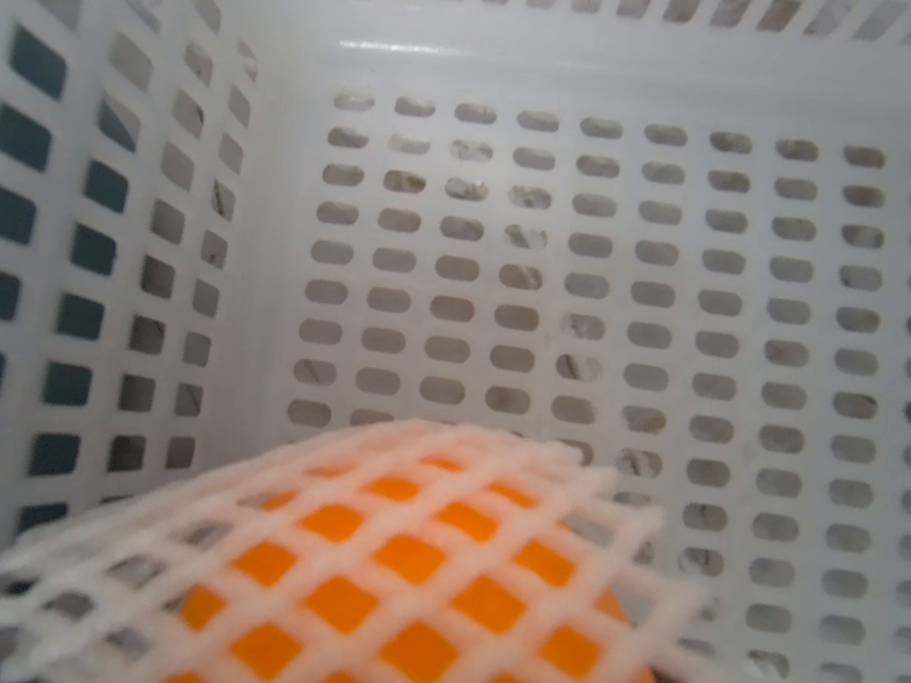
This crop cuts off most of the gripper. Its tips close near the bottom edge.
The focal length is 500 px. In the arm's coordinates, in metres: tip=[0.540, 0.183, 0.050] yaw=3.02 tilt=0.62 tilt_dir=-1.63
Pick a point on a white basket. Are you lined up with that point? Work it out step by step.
White basket: at (828, 342)
Where the gripper would land if it went straight down: (411, 624)
Error right in the picture ≈ 0.098 m
Error up in the picture ≈ 0.061 m
Picture right, in the arm's axes = (cos(yaw), sin(yaw)) = (cos(3.02), sin(3.02)) = (-0.993, 0.121)
Picture up, in the arm's axes = (-sin(yaw), cos(yaw)) = (-0.121, -0.993)
Move = error right × picture right + error up × picture up = 0.098 × (-0.993, 0.121) + 0.061 × (-0.121, -0.993) = (-0.105, -0.049) m
New position = tip + move = (0.540, 0.183) + (-0.105, -0.049) = (0.435, 0.134) m
Length of the move = √((-0.105)² + (-0.049)²) = 0.116 m
Lined up (within 0.02 m)? 0.116 ≥ 0.02, so no
